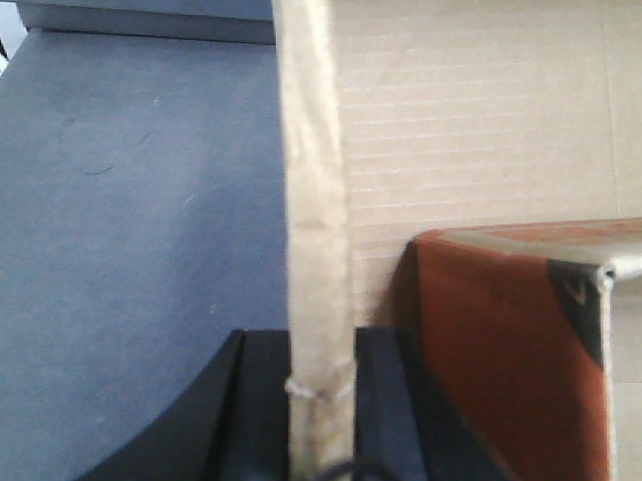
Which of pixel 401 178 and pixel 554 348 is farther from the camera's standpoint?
pixel 401 178

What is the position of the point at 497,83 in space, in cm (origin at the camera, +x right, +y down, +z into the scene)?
(8.2, -7.3, 26.2)

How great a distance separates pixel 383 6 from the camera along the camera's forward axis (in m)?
0.253

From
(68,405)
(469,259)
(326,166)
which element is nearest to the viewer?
(326,166)

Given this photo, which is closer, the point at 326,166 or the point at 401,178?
the point at 326,166

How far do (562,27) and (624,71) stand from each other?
0.038 meters

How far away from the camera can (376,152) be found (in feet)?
0.839

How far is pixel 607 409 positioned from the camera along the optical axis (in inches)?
4.32

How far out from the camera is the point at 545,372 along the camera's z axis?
12.6 centimetres

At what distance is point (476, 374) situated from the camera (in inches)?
6.48

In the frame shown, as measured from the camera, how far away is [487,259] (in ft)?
0.481

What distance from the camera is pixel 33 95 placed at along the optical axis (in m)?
0.743

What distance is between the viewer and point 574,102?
27.0 cm

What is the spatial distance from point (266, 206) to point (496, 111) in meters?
0.424

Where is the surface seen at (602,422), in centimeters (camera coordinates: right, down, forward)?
(5.3, 3.4, 11.1)

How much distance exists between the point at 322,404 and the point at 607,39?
26.6 cm

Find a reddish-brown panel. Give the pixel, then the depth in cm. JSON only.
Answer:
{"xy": [494, 356], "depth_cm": 15.0}

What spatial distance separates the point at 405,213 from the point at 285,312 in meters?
0.332
